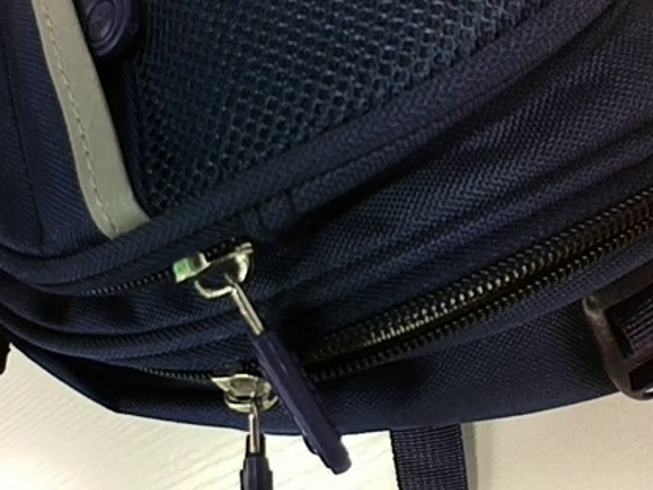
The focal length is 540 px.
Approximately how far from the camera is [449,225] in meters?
0.084

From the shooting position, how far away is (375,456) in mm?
179

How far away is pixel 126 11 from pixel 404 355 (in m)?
0.079

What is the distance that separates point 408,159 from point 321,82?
0.059ft

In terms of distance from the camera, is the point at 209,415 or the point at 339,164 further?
the point at 209,415

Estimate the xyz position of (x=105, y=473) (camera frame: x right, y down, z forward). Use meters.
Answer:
(-0.097, 0.103, 0.213)

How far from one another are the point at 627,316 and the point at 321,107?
0.077 metres

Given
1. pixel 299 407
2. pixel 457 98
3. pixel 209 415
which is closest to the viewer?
pixel 457 98

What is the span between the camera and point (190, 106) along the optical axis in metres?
0.082

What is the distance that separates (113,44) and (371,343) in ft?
0.228

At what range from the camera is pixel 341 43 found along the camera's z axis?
0.250 feet

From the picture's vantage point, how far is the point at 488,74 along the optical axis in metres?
0.071

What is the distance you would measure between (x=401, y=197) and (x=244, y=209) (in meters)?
0.024

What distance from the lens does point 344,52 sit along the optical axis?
7.6 cm

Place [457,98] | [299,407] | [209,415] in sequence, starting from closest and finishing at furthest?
[457,98] < [299,407] < [209,415]

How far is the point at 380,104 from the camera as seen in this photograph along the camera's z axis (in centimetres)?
7.3

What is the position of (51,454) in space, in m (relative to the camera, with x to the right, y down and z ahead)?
(-0.131, 0.102, 0.224)

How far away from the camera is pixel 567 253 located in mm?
88

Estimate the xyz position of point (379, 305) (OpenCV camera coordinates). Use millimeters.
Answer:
(9, 10, 94)

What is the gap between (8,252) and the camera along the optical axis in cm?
8.9

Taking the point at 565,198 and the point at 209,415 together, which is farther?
the point at 209,415

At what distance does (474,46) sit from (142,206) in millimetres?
56

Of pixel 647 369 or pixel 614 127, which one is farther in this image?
pixel 647 369
